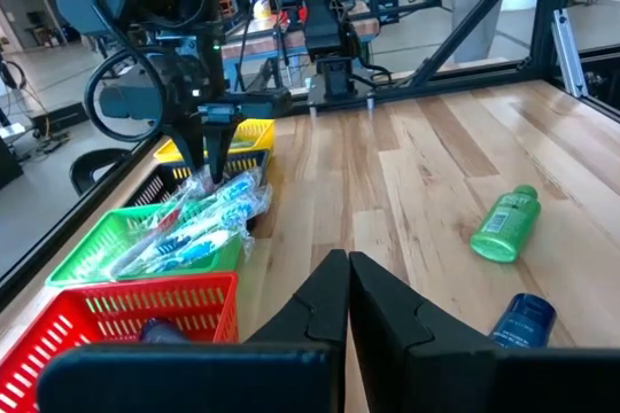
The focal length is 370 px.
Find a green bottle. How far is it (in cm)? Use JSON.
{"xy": [498, 239], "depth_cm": 30.7}
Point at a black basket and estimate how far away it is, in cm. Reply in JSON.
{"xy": [169, 173], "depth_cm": 48.9}
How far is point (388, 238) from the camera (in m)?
0.37
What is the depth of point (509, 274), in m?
0.30
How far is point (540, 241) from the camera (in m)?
0.33
